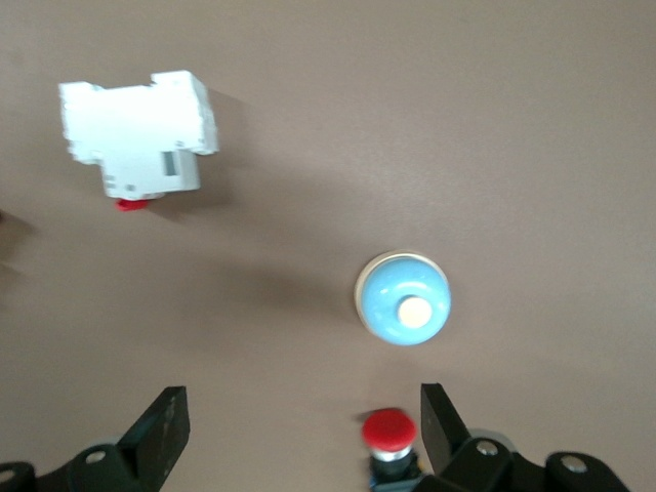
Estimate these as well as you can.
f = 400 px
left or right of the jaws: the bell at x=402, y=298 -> Right
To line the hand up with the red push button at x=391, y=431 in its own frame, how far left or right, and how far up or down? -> 5.4 centimeters to the right; 7.9 centimeters down
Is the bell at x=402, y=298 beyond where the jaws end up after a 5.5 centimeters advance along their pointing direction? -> Yes
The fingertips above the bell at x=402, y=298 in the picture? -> No
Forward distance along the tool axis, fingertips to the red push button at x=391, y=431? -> 10.0 centimeters
